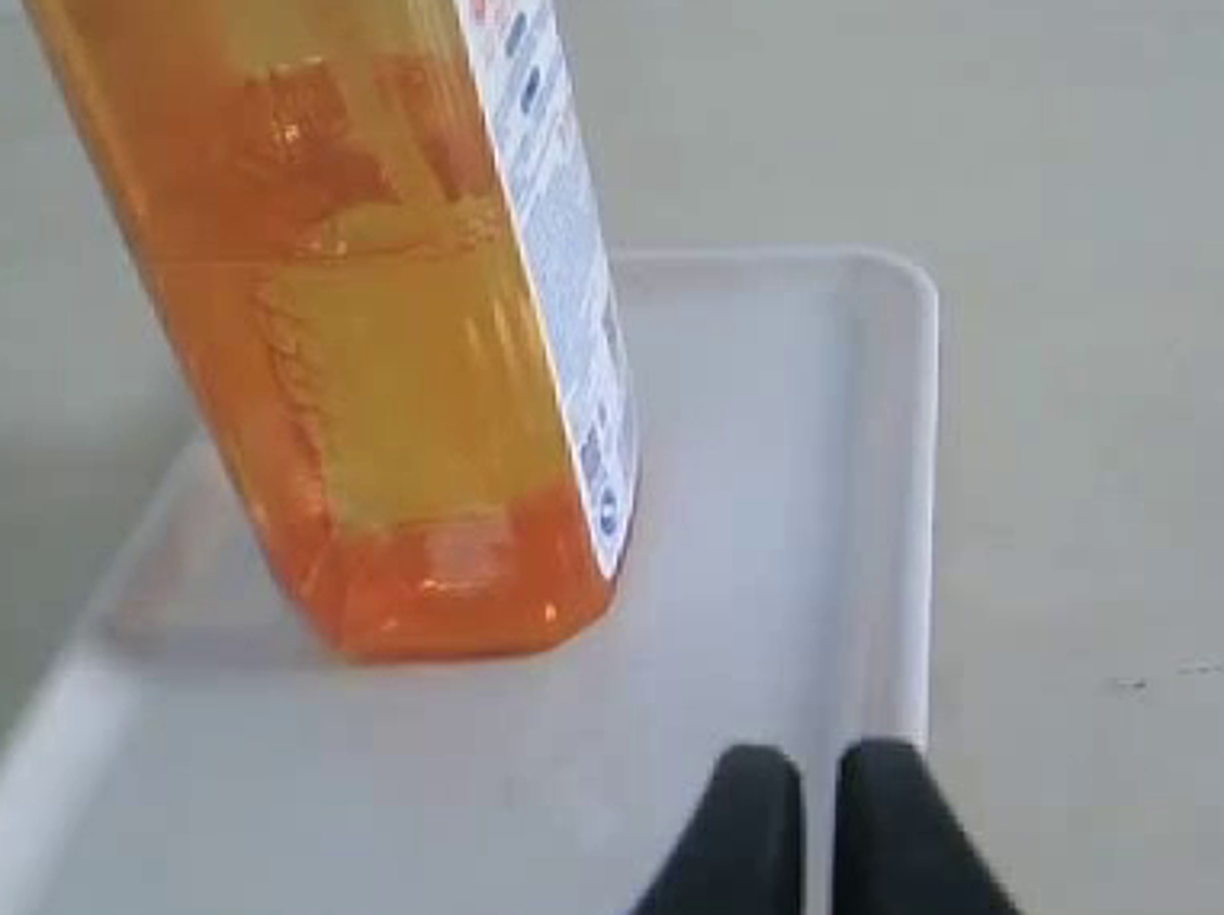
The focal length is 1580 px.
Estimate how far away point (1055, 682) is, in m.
0.344
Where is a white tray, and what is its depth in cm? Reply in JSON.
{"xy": [245, 858], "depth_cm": 32.5}
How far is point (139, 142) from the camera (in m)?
0.281
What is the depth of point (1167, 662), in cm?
34.6
